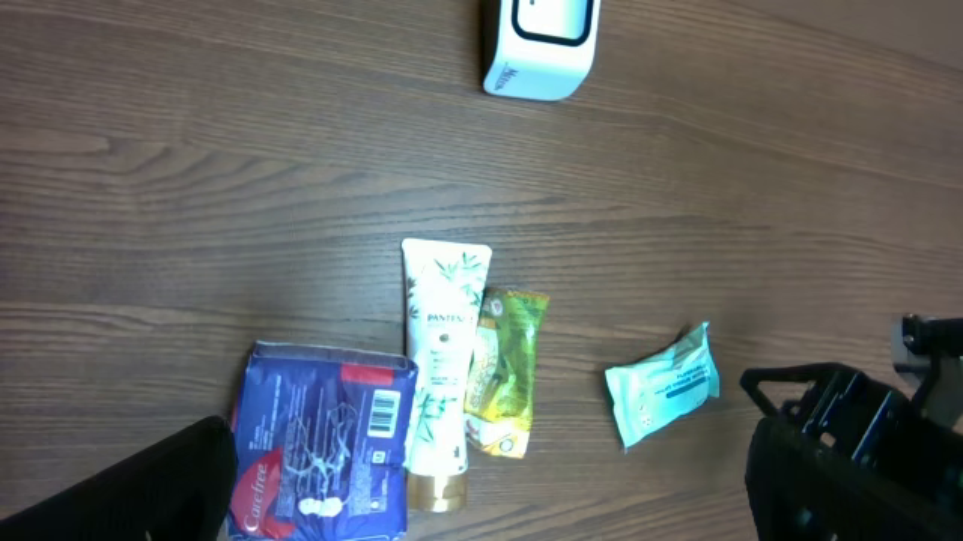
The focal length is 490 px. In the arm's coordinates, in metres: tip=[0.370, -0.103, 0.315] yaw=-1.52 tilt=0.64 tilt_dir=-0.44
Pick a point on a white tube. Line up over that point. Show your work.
White tube: at (446, 265)
Spot straight below the gripper: (354, 352)
Gap right in the picture ≈ 0.075 m
Gap up in the picture ≈ 0.071 m
Picture right, in the arm's axes = (cos(yaw), sin(yaw)) = (cos(-1.52), sin(-1.52)) = (0.051, -0.999)
Picture up, in the arm's axes = (-sin(yaw), cos(yaw)) = (0.999, 0.051)
Move = gap right · picture right + gap up · picture up = 0.075 · (0.051, -0.999) + 0.071 · (0.999, 0.051) = (0.075, -0.071) m
Goal = tip + move = (0.370, -0.103) + (0.075, -0.071) = (0.445, -0.174) m
Distance to move = √(0.075² + (-0.071)²) = 0.103 m
Lined up before the move (within 0.02 m)? 0.103 ≥ 0.02, so no
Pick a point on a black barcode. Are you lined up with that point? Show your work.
Black barcode: at (385, 403)
Spot straight below the gripper: (354, 352)
Gap right in the picture ≈ 0.021 m
Gap up in the picture ≈ -0.036 m
Picture right, in the arm's axes = (cos(yaw), sin(yaw)) = (cos(-1.52), sin(-1.52)) = (0.051, -0.999)
Picture up, in the arm's axes = (-sin(yaw), cos(yaw)) = (0.999, 0.051)
Move = gap right · picture right + gap up · picture up = 0.021 · (0.051, -0.999) + (-0.036) · (0.999, 0.051) = (-0.035, -0.023) m
Goal = tip + move = (0.370, -0.103) + (-0.035, -0.023) = (0.335, -0.126) m
Distance to move = √((-0.035)² + (-0.023)²) = 0.042 m
Lined up (within 0.02 m)? 0.042 ≥ 0.02, so no
